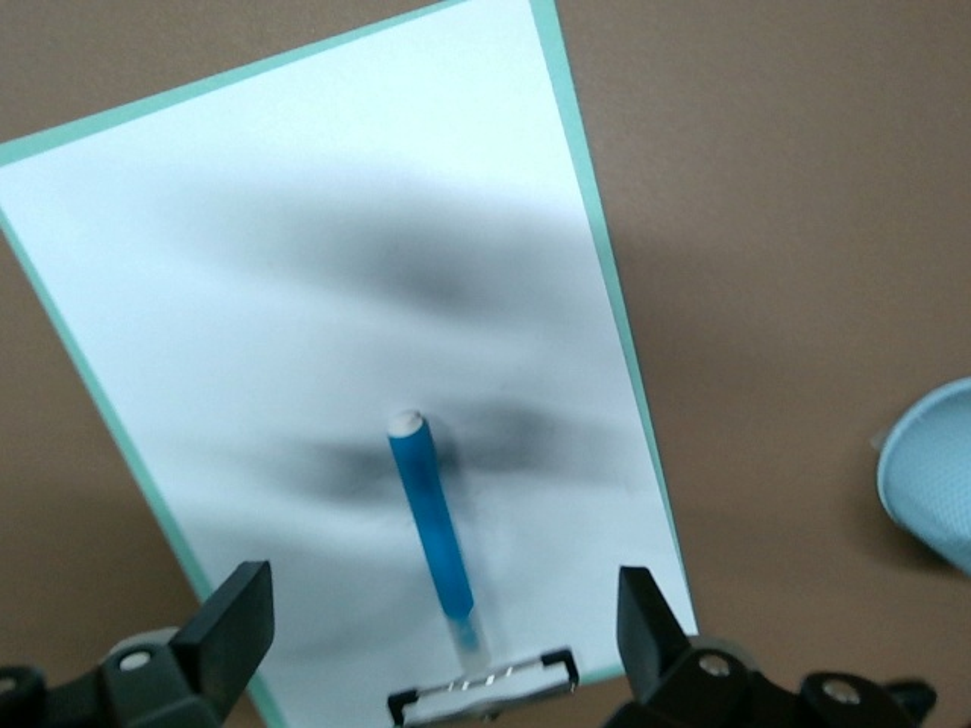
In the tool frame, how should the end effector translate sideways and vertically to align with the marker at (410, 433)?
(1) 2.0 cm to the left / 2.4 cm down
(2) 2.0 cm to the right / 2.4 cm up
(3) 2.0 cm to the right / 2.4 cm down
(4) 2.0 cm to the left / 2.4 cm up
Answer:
(4)
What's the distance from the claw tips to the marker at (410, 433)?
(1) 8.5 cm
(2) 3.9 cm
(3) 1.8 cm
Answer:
(1)
